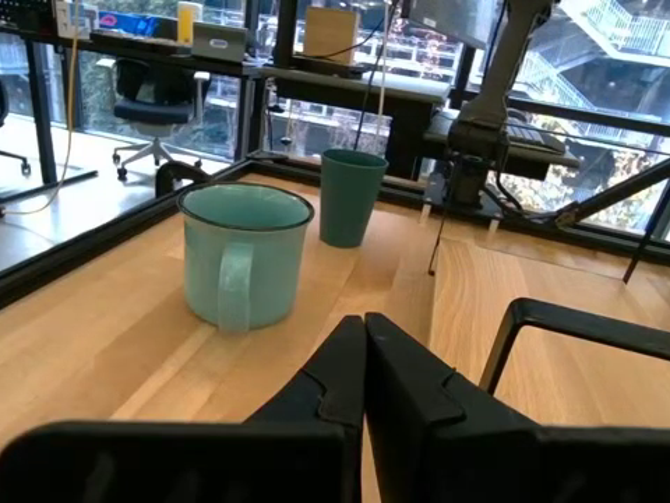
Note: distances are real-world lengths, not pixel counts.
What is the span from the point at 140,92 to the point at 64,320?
2715 mm

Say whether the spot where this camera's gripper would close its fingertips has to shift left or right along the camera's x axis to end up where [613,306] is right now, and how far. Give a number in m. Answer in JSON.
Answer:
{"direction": "right", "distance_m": 0.259}

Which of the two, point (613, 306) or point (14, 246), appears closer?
point (613, 306)

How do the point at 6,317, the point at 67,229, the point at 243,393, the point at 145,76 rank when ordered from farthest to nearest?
the point at 145,76 > the point at 67,229 > the point at 6,317 > the point at 243,393

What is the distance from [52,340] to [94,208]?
2.274 m

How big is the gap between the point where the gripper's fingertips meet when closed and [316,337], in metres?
0.284

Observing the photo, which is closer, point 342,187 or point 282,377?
point 282,377

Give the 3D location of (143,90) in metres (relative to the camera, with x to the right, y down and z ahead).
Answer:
(-1.154, -0.967, 2.677)

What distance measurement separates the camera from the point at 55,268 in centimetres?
40.2

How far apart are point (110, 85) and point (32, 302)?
9.960 ft

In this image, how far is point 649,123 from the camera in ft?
7.149

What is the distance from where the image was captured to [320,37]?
1189 mm

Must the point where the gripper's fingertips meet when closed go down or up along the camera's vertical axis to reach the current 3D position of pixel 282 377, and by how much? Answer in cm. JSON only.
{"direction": "down", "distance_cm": 7.4}

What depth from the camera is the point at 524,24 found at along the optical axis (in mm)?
668

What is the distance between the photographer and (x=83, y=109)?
297.5cm

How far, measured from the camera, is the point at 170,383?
1.021ft

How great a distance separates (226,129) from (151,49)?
45.91 inches

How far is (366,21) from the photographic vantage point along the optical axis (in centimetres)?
127.2

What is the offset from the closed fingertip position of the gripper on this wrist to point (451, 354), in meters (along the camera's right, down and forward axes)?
(0.075, 0.053, 0.213)

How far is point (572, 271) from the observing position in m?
0.501

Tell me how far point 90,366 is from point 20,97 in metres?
2.982

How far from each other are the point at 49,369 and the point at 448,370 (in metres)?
0.320

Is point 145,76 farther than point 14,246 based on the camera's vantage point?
Yes

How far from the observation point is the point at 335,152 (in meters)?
0.580

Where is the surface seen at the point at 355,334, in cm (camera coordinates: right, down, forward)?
(0.4, 1.6, 9.0)

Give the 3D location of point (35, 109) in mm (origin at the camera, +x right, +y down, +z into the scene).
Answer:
(-1456, -688, 2142)

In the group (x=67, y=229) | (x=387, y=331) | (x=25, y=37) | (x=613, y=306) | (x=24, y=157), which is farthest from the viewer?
(x=24, y=157)
